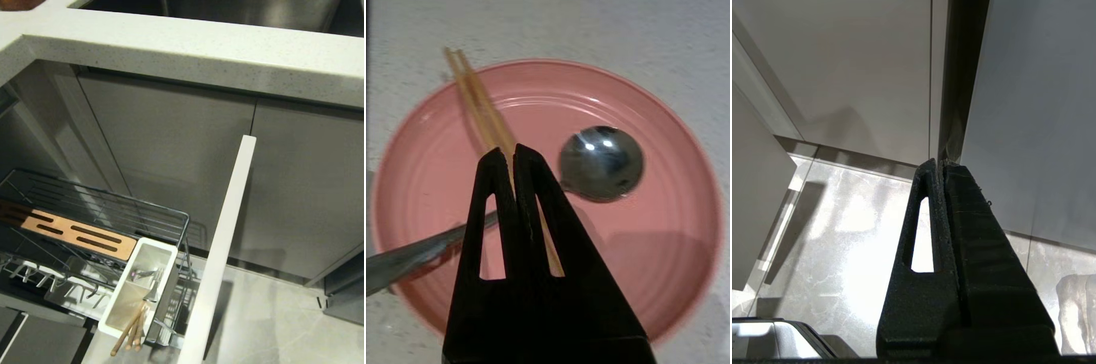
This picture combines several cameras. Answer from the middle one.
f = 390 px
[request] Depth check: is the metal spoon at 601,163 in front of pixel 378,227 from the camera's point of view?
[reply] Nope
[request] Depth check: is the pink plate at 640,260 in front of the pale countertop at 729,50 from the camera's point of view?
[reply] Yep
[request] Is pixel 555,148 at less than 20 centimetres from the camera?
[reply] Nope
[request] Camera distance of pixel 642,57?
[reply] It's 33.0 centimetres away.
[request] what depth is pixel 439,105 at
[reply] Close to 26.6 centimetres.
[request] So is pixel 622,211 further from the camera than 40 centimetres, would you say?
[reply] Nope
